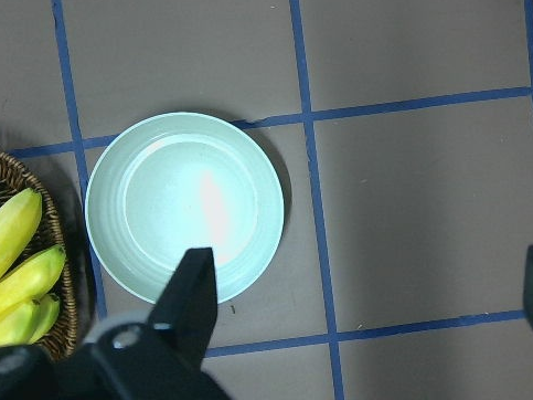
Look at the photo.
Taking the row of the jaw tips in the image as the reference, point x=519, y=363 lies below it.
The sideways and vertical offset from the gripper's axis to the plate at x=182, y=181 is 17.2 centimeters left and 8.6 centimeters down.
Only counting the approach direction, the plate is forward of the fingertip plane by 35.2 centimeters.
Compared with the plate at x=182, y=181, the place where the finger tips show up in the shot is lower.
